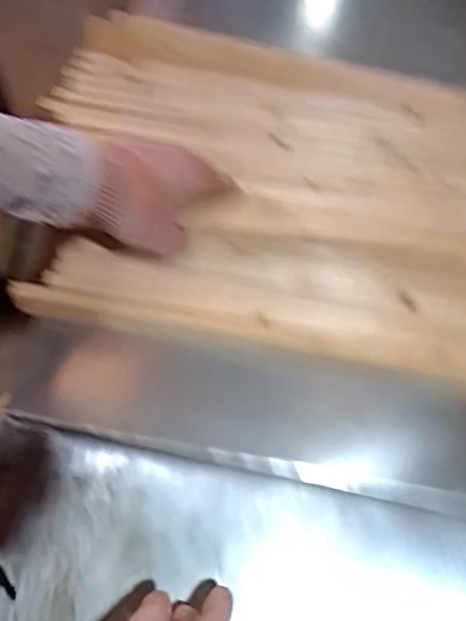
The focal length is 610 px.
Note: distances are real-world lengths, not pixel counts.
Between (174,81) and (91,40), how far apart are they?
12.7 centimetres

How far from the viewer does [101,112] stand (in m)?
0.703

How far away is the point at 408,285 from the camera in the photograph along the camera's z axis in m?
0.610

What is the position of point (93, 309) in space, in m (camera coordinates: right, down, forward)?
(-0.138, 0.000, 0.602)

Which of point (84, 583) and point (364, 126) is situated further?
point (364, 126)

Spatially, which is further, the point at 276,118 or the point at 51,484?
the point at 276,118

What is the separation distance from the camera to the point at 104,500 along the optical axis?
560mm

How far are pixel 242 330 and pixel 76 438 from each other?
19.1cm

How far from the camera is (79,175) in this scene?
503mm

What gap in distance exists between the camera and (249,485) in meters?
0.571

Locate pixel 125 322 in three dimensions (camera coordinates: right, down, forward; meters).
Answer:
(-0.108, 0.013, 0.608)

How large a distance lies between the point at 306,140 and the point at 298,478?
0.363 metres

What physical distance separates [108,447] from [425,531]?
31.2cm

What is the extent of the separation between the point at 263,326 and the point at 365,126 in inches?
10.23

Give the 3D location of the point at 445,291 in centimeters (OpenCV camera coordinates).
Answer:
(21.0, -1.8, 60.7)

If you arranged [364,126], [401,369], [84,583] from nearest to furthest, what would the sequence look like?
[84,583], [401,369], [364,126]

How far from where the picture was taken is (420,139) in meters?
0.692

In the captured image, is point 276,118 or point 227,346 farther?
point 276,118

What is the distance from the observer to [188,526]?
0.555 m

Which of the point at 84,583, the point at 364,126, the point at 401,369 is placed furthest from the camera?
the point at 364,126

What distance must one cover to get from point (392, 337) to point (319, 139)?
0.238m

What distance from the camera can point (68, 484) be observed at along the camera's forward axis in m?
0.560

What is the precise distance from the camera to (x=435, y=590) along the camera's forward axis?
539mm
